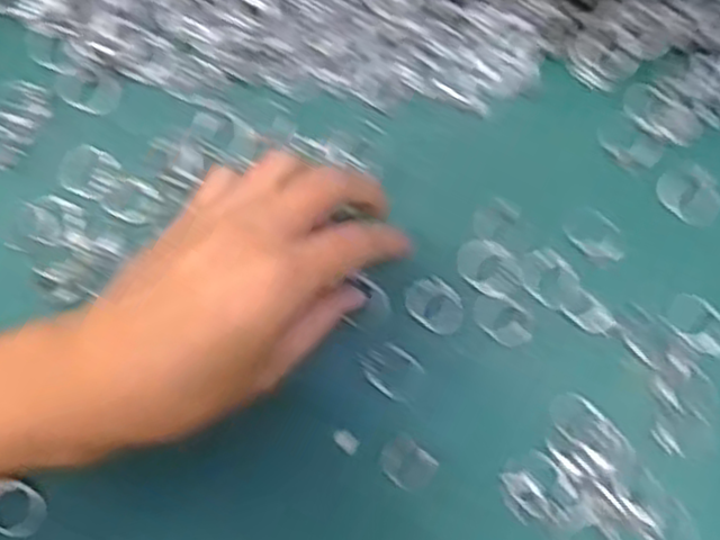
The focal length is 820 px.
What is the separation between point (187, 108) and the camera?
0.375 m

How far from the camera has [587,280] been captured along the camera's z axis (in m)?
0.370

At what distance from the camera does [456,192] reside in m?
0.375

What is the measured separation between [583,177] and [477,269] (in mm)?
68

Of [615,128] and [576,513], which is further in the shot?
[615,128]

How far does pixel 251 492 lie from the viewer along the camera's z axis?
347 millimetres

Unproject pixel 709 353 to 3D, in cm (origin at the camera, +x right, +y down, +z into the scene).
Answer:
(15.4, 3.7, 36.4)

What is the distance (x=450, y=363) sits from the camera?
1.172 feet

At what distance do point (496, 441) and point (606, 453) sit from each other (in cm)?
4.6

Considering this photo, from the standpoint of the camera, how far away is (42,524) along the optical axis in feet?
1.079

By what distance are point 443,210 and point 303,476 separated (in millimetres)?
132

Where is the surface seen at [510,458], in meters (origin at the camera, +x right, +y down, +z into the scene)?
(0.063, 0.079, 0.347)

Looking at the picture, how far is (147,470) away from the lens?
33.7 cm

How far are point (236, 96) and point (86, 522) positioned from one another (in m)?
0.195

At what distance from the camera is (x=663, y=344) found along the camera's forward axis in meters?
0.364

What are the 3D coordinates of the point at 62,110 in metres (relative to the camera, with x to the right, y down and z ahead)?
(-0.133, -0.071, 0.367)

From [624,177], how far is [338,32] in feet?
0.488

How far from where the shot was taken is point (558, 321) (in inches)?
14.31

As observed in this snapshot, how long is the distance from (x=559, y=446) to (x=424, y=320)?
0.255 ft

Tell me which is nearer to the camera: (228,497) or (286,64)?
(228,497)

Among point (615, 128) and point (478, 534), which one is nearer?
point (478, 534)
